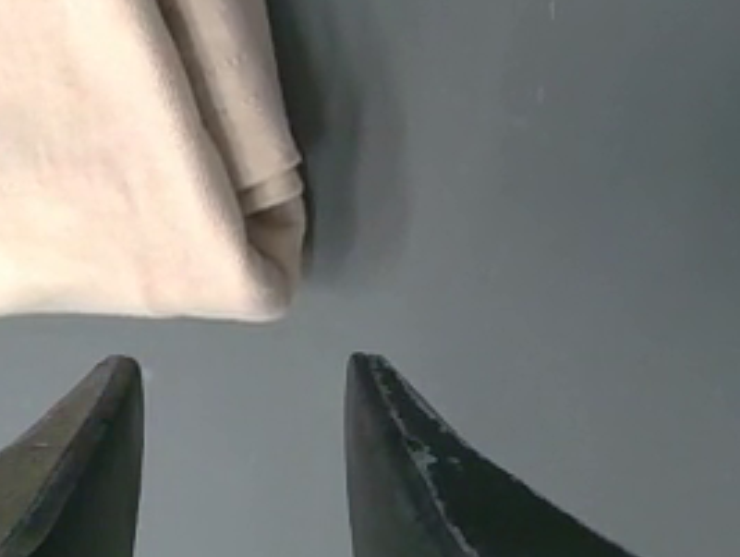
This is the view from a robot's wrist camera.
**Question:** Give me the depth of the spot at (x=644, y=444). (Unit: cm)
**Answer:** about 19.7 centimeters

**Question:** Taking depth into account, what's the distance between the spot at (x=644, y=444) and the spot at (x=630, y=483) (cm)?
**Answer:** about 0.8 centimeters

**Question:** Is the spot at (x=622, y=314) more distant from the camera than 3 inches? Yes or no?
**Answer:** yes

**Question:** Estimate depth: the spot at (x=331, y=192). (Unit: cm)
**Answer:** about 21.7 centimeters

